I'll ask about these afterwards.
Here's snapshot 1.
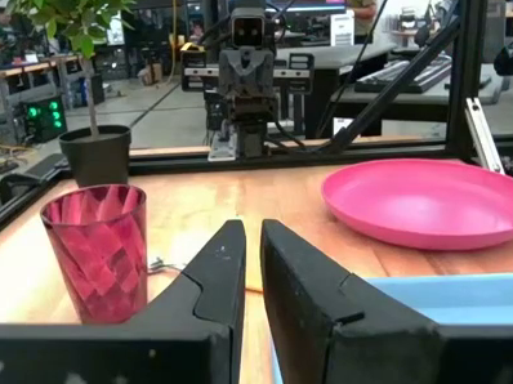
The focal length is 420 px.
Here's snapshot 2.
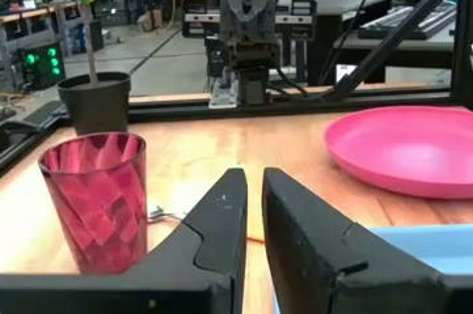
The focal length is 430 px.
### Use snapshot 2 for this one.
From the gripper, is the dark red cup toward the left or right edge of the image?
Left

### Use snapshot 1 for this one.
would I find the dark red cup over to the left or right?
Left

